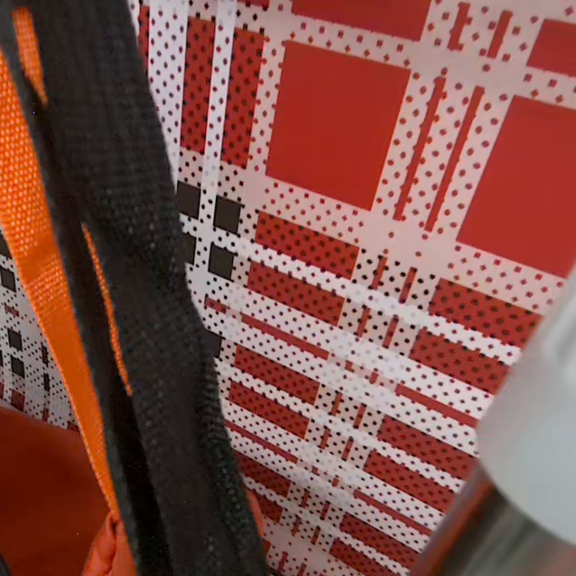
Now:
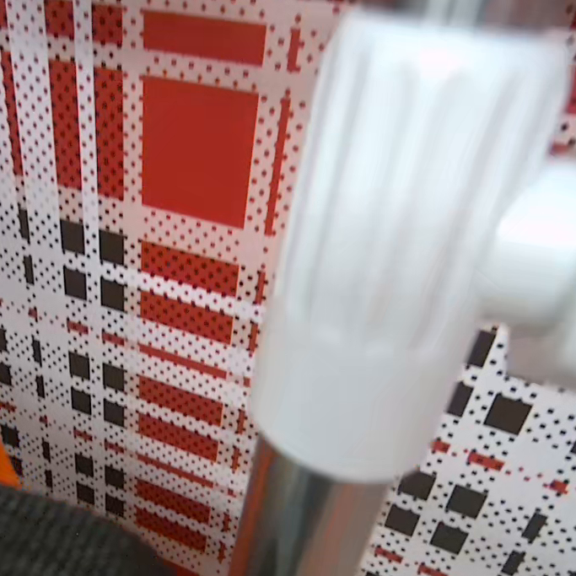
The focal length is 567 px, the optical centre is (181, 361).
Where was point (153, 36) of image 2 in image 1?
[303, 0]
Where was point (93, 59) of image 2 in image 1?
[235, 20]
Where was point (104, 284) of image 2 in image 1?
[214, 250]
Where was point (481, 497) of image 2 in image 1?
out of view
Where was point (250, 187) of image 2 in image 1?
[385, 168]
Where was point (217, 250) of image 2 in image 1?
[338, 230]
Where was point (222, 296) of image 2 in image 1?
[336, 276]
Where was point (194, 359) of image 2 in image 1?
[296, 336]
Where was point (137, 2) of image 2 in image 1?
out of view
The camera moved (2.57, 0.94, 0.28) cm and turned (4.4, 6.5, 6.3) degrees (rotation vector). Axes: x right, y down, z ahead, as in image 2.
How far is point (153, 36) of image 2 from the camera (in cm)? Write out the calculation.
In image 1: (303, 0)
Lens distortion: small, but non-square pixels can throw off triangulation
Depth by eye ≈ 30.2 cm
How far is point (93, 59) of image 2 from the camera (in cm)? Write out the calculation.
In image 1: (235, 20)
Lens distortion: small, but non-square pixels can throw off triangulation
Depth by eye ≈ 32.3 cm
